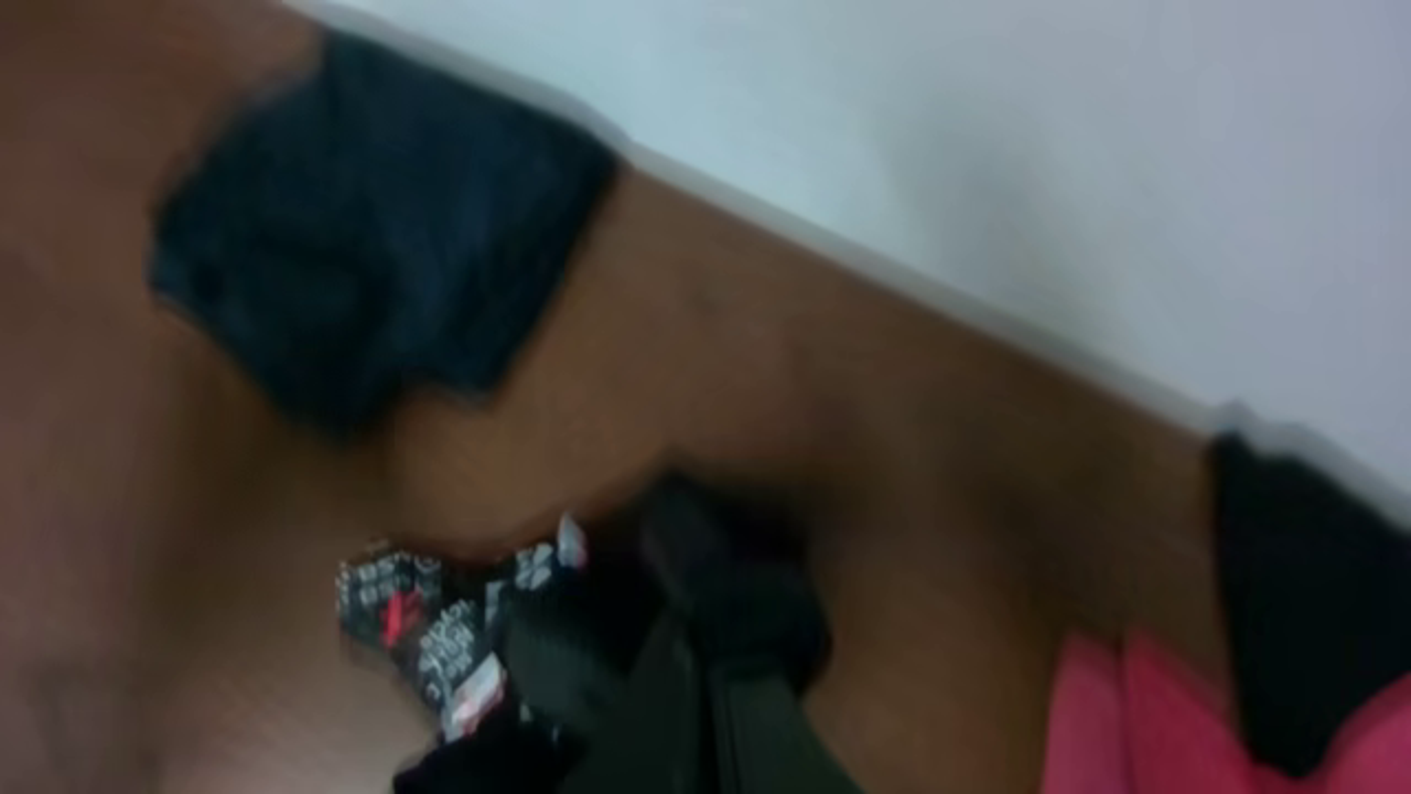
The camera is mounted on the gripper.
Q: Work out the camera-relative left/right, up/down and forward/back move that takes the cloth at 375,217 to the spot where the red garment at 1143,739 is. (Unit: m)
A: 0.535m right; 0.359m down; 0.093m back
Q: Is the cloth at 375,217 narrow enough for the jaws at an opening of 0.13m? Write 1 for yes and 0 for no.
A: 0
